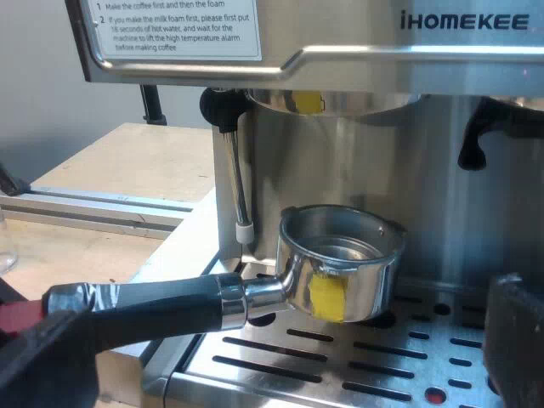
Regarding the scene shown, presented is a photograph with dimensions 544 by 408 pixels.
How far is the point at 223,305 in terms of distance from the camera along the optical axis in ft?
0.761

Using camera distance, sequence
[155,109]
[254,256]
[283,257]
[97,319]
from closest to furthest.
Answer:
[97,319] → [283,257] → [254,256] → [155,109]

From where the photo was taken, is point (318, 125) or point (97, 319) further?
point (318, 125)

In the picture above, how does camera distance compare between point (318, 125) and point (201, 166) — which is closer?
point (318, 125)

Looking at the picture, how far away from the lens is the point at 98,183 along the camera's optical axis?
654 mm

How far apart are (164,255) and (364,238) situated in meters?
0.195

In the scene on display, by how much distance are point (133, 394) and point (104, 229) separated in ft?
0.804

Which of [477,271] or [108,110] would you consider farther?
[108,110]

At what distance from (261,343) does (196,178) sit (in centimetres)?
36.5

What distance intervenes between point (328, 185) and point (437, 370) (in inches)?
5.09

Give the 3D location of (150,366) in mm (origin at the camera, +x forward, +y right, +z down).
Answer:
(312, -77, 92)

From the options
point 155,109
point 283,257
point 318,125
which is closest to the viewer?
point 283,257

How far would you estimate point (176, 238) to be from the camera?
0.434 meters

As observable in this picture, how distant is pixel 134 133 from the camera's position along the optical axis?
79.2 centimetres

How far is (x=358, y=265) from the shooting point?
0.745 ft

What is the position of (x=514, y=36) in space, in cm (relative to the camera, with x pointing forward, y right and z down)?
(16.8, 7.6, -5.7)

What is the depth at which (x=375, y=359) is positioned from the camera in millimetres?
299

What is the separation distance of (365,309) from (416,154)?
0.118 metres

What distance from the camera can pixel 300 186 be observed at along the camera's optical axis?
34.8 cm

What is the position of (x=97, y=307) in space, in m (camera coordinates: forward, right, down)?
(0.216, -0.075, 0.039)

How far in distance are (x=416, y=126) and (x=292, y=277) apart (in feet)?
0.415

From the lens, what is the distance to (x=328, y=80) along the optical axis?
0.634 ft

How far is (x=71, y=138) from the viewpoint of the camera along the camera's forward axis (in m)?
1.345
